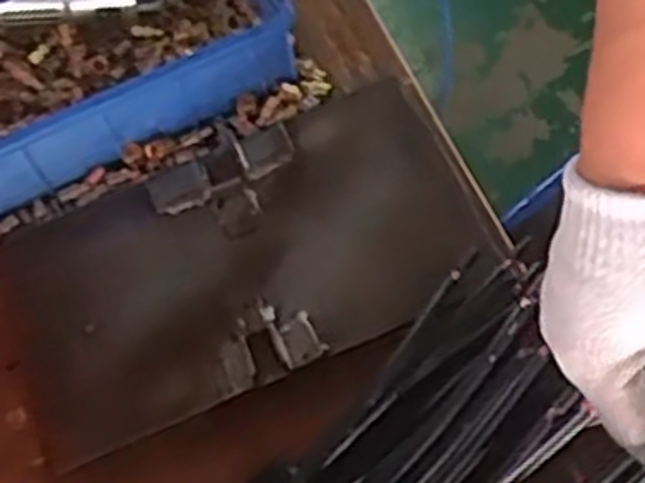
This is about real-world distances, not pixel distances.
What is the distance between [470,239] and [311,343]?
0.451 ft

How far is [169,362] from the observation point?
0.650 meters

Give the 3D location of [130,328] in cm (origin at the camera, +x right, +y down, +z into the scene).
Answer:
(-12.1, 5.4, 66.7)

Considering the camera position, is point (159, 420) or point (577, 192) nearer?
point (577, 192)

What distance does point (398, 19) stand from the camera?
68.94 inches

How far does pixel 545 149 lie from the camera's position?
1.599 m

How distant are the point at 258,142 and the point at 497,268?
19.9cm

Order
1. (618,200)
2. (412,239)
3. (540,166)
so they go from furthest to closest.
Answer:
1. (540,166)
2. (412,239)
3. (618,200)

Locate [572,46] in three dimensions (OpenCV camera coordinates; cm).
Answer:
(42.5, -33.0, 167.3)

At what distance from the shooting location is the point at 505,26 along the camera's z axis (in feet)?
5.562

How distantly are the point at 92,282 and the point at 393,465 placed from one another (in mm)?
241

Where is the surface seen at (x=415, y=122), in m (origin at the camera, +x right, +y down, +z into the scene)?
(0.067, -0.086, 0.724)

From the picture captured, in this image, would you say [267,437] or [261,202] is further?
[261,202]

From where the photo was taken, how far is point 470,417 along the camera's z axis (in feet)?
1.906

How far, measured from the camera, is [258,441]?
0.622 metres

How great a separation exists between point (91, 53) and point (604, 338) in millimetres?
460

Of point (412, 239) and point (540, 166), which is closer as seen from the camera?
point (412, 239)

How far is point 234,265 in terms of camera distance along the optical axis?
2.214 feet

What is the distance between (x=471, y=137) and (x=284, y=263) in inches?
39.26

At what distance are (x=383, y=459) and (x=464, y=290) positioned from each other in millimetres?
114

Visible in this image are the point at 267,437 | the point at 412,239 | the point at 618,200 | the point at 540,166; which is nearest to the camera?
the point at 618,200

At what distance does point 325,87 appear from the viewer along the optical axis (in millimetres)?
744

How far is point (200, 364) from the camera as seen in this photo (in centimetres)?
64.6
